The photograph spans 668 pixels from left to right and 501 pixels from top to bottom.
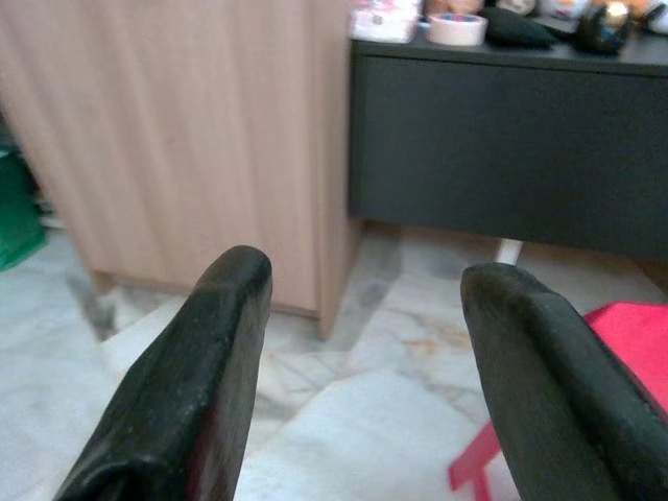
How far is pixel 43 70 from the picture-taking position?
0.674 meters

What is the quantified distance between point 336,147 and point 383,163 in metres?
0.125

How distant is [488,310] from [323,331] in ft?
2.728

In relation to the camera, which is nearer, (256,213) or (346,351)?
(256,213)

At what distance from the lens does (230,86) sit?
617mm

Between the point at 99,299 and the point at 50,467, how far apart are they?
397 millimetres

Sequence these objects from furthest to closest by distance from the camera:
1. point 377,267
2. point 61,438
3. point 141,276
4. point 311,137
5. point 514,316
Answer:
point 377,267 > point 141,276 > point 61,438 > point 311,137 > point 514,316

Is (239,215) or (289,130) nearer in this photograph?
(289,130)

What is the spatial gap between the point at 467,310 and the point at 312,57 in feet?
1.761

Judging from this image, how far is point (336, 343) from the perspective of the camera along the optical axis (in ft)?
3.002

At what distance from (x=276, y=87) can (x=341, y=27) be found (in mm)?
150

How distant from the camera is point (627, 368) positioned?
63 millimetres

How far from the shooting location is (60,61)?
65.6cm

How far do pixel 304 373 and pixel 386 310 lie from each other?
0.253 m

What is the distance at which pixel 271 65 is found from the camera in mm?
582

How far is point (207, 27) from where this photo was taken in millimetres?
570

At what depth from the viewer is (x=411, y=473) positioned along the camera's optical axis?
0.702m

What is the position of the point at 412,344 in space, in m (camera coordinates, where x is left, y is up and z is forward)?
(-0.160, -0.209, 0.915)

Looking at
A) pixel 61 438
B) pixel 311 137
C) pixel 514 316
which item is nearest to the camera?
pixel 514 316

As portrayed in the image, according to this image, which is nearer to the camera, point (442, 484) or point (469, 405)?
point (442, 484)

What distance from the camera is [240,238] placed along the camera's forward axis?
80.0 cm

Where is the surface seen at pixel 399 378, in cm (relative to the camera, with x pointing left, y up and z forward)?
(-12.1, -26.1, 84.8)

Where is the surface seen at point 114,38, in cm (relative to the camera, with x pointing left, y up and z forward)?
(32.7, 30.6, 61.2)
